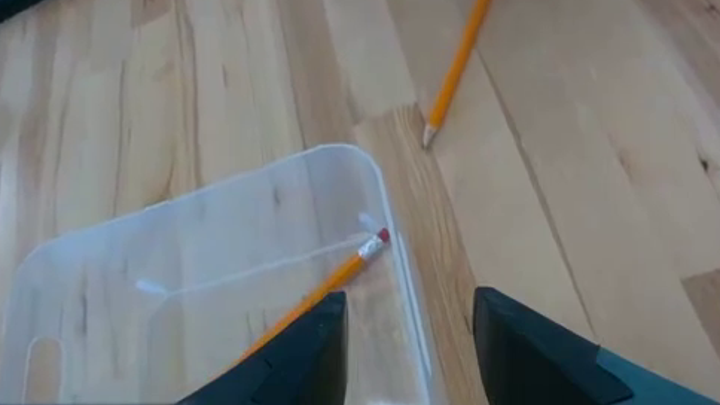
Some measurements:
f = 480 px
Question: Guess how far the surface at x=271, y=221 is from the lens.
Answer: Approximately 30.1 centimeters.

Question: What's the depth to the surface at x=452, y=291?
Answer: Approximately 24.6 centimeters.

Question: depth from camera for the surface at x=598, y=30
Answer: Approximately 27.8 centimeters.

